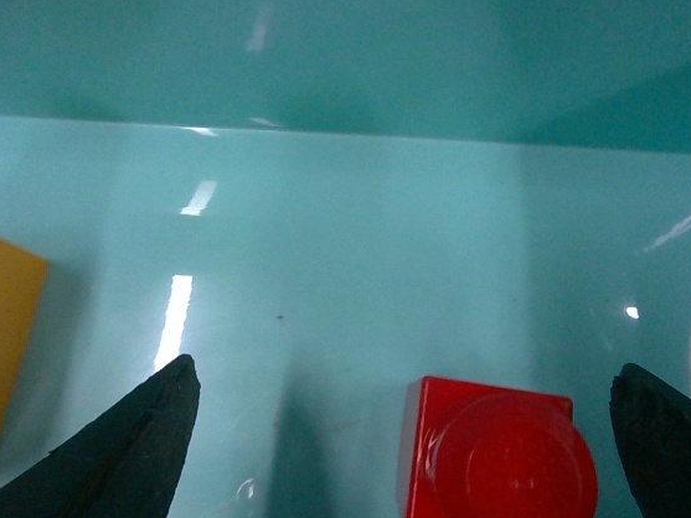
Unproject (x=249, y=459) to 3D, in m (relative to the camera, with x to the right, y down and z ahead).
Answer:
(-0.023, 0.049, 0.122)

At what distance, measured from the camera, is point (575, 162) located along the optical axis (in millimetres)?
140

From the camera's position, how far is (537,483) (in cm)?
8.0

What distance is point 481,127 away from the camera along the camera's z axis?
140 millimetres

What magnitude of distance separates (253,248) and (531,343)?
77 mm

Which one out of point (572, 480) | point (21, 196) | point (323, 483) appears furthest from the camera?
point (21, 196)

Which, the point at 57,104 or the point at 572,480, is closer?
the point at 572,480

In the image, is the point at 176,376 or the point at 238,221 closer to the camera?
the point at 176,376

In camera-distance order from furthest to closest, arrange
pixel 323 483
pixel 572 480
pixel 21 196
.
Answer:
pixel 21 196 > pixel 323 483 > pixel 572 480

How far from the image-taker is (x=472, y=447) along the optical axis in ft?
0.26

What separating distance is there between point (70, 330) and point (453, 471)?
104 mm

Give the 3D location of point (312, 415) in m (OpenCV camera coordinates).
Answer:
(-0.008, 0.039, 0.123)

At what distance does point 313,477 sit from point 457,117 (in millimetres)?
104

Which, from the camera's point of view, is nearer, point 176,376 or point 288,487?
point 176,376

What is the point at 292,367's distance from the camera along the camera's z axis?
0.13 m

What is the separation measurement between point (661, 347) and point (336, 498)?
0.09 metres

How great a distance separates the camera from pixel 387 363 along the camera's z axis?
0.13 m

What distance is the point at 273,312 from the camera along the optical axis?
131 millimetres

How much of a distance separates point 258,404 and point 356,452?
2.7 cm

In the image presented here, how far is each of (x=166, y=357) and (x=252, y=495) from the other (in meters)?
0.04

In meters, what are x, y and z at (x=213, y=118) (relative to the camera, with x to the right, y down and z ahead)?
(-0.037, -0.040, 0.142)

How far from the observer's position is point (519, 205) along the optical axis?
0.443ft

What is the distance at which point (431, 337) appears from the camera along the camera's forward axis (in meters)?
0.13
